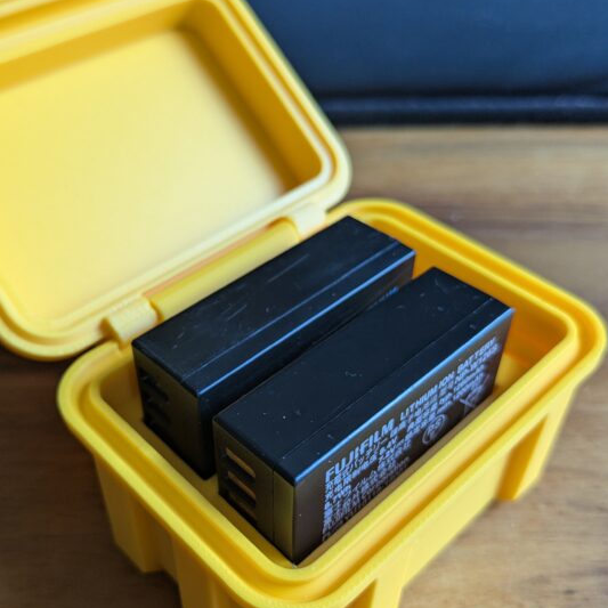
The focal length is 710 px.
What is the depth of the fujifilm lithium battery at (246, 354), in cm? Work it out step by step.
Opposite edges: (153, 433), (364, 224)
Real span: about 5.1 cm
Apparent span = sqrt((364 - 153)^2 + (433 - 224)^2) = 297 px
Depth = focal length * real span / apparent span = 710 * 5.1 / 297 = 12.2 cm
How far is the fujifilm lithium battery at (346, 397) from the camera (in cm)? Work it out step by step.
Opposite edges: (235, 511), (483, 293)
Real span: about 5.2 cm
Apparent span = sqrt((483 - 235)^2 + (511 - 293)^2) = 330 px
Depth = focal length * real span / apparent span = 710 * 5.2 / 330 = 11.2 cm
